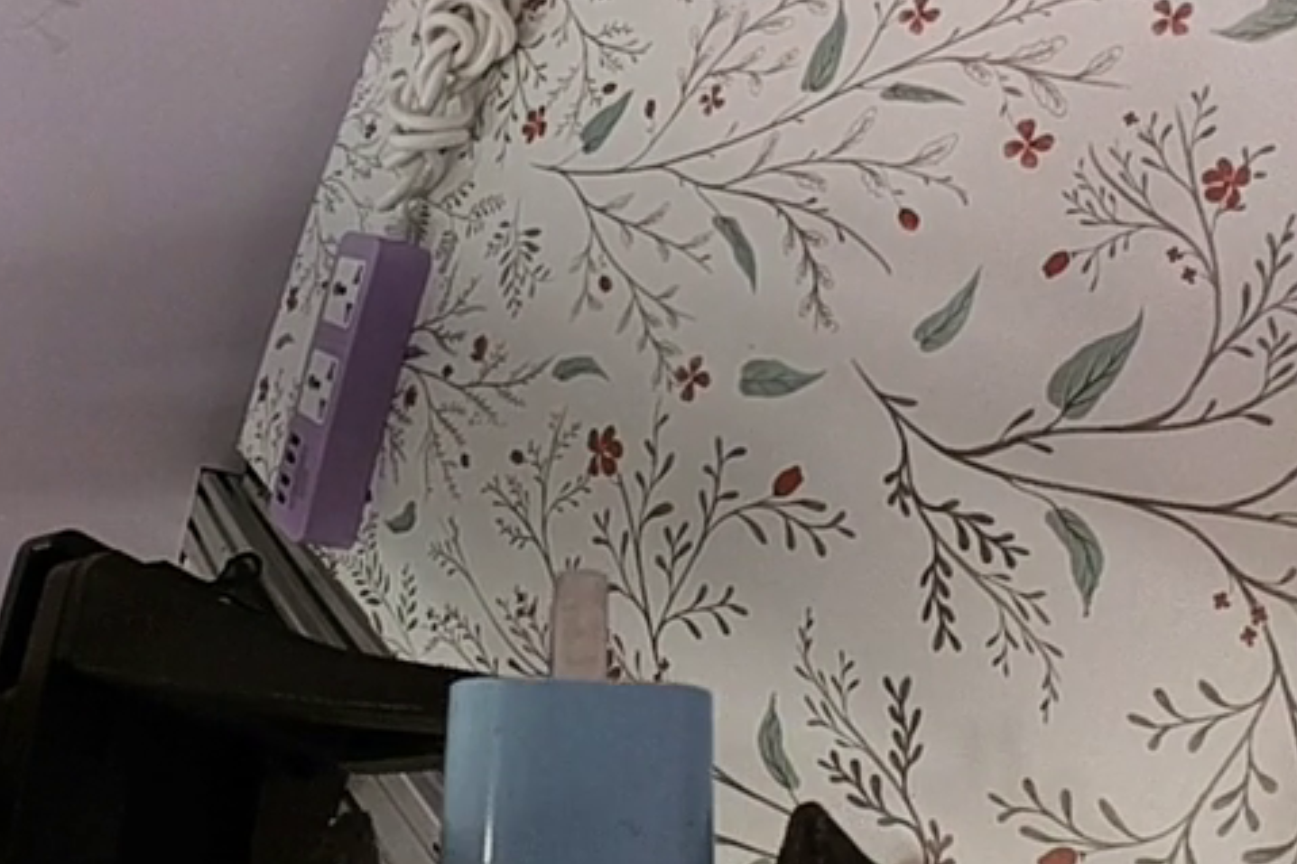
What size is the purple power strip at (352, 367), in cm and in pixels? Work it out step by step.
True span ~ 15.4 cm
Endpoints: (306, 540), (387, 240)
Span in the image = sqrt((387 - 306)**2 + (540 - 240)**2) = 311 px
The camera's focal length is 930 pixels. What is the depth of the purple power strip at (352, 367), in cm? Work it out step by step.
Distance = focal length * true span / span in the image = 930 * 15.4 / 311 = 46.1 cm
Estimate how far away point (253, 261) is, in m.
0.628
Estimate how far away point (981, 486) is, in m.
0.220
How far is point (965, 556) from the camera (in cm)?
21.9
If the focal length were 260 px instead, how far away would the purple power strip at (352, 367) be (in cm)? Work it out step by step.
Distance = focal length * true span / span in the image = 260 * 15.4 / 311 = 12.9 cm
